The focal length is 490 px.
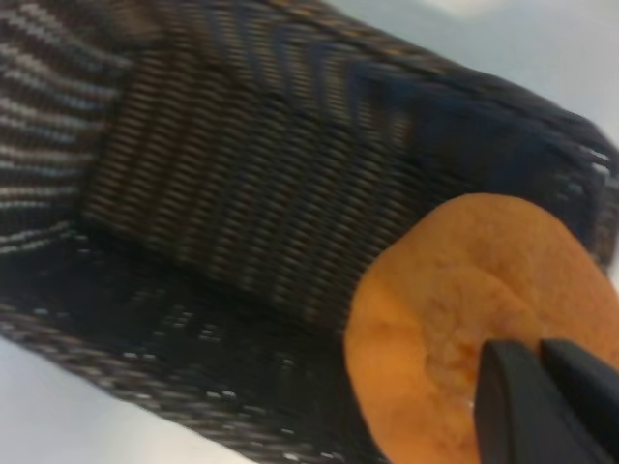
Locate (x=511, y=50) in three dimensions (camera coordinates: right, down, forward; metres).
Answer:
(0.123, -0.106, 0.310)

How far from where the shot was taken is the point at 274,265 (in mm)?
314

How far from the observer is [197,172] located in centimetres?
32.2

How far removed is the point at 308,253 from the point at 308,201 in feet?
0.110

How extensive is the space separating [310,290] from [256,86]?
0.135 metres

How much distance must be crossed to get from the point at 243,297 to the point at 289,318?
0.105 feet

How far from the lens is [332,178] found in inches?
12.54

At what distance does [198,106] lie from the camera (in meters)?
0.326

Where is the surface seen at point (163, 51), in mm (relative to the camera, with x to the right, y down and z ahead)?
(-99, -112, 332)

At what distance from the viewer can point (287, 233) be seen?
1.036ft

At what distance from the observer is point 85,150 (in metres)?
0.319

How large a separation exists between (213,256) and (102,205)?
80mm

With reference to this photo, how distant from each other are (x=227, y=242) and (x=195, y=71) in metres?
0.115

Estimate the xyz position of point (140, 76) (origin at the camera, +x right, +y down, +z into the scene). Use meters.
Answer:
(-0.113, -0.095, 0.328)

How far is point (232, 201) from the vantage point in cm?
32.0

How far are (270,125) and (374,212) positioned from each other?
8.8cm

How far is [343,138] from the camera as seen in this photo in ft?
1.041

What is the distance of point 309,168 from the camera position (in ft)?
1.050
